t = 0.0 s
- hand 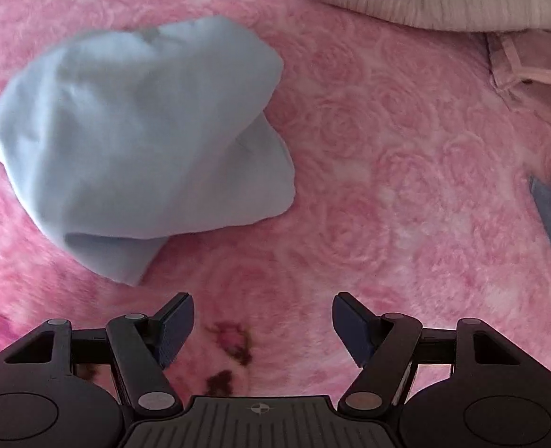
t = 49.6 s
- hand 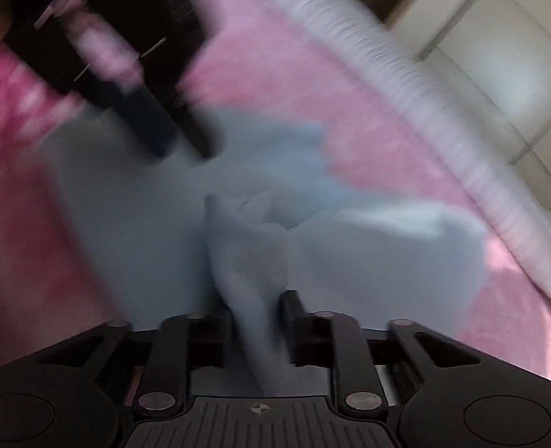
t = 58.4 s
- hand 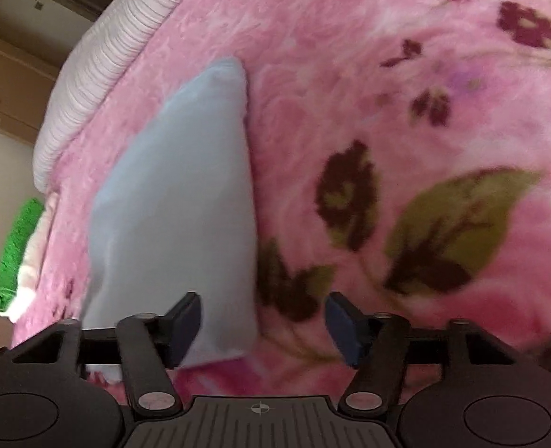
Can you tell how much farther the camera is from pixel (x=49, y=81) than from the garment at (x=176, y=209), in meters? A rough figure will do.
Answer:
1.65
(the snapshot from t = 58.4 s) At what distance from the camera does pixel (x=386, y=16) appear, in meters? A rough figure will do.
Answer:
0.21
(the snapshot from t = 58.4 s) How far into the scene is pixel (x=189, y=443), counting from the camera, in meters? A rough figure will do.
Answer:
0.05
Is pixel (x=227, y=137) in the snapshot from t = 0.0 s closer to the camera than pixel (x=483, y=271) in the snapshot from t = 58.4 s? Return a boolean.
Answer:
false
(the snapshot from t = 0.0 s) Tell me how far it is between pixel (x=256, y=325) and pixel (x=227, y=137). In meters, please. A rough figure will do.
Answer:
0.19
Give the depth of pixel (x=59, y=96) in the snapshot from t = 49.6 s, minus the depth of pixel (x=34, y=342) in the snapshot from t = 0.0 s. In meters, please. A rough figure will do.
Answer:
0.07
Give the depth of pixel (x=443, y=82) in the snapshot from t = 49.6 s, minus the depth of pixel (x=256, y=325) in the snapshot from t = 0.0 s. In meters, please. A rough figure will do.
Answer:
1.54
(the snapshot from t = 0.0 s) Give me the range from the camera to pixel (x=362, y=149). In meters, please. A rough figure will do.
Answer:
0.47
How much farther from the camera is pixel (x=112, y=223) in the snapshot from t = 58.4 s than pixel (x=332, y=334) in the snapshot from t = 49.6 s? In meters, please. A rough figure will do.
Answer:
0.23
